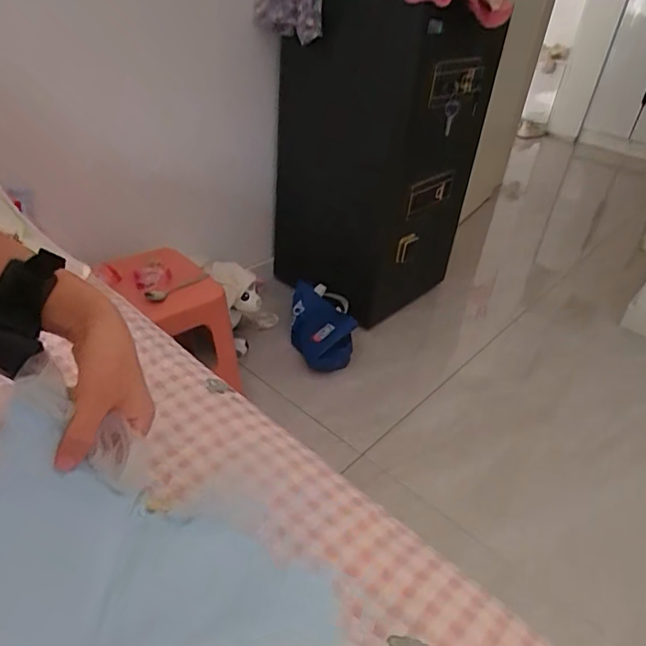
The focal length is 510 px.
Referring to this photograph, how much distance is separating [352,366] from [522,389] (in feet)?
1.632

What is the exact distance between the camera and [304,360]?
1.459 m

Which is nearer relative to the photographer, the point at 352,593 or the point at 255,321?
the point at 352,593

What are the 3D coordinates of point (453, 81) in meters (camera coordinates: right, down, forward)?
(0.317, -0.588, 1.244)

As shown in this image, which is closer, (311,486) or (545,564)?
(311,486)

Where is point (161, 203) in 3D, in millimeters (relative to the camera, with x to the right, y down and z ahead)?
(-514, -380, 1623)

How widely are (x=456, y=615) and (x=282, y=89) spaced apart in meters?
1.334

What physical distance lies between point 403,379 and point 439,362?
14.2 centimetres

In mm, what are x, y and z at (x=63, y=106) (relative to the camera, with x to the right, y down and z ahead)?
(-837, -699, 1648)

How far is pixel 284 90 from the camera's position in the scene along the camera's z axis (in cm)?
141.0

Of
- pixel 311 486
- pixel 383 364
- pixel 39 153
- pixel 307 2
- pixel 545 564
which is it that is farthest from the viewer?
pixel 39 153

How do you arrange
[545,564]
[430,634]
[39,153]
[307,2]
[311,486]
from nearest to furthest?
[430,634] < [311,486] < [545,564] < [307,2] < [39,153]

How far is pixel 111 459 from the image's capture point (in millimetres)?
402

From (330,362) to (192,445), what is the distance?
87.2cm

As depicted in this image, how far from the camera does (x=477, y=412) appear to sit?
1361mm

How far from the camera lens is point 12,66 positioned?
1659 mm

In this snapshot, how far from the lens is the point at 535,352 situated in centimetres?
169.6

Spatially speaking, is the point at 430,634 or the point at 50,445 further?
the point at 430,634

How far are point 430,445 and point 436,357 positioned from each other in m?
0.399

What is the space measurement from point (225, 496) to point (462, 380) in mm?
1061

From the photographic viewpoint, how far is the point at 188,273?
3.704ft

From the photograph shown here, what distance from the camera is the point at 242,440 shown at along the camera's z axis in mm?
600

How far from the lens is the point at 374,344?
157.6cm
